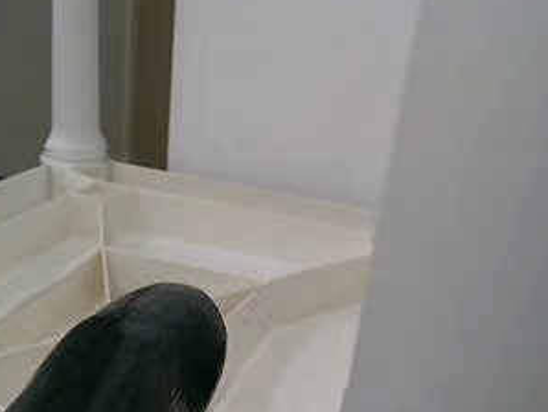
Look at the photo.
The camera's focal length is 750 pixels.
Estimate the distance from the camera to the spot at pixel (x=67, y=171). Answer in millimeters. Format: JSON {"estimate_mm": 571}
The spot at pixel (x=263, y=344) or the spot at pixel (x=262, y=214): which one is farther away from the camera? Format: JSON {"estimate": "spot at pixel (x=262, y=214)"}
Estimate the distance from the camera to the spot at pixel (x=265, y=89). Answer in millimeters. Format: JSON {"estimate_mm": 536}
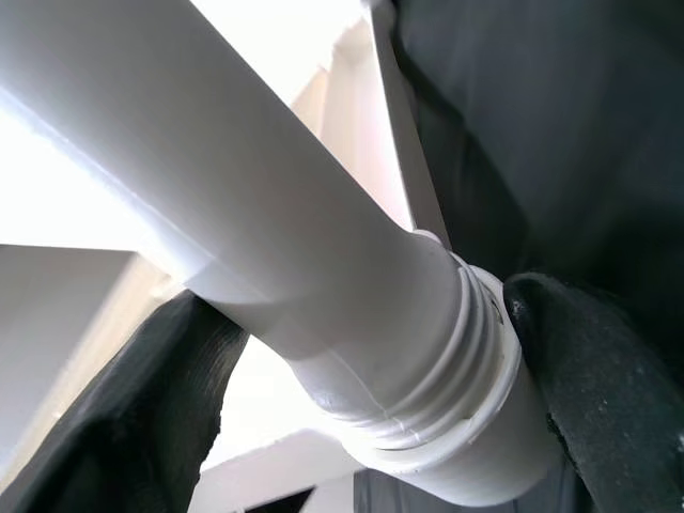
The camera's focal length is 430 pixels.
Estimate the distance from the camera to the spot at pixel (x=454, y=419). Answer in millimeters. Format: JSON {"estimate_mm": 78}
Estimate the distance from the camera to the spot at pixel (x=643, y=477). Answer in millimeters. Format: JSON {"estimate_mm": 61}
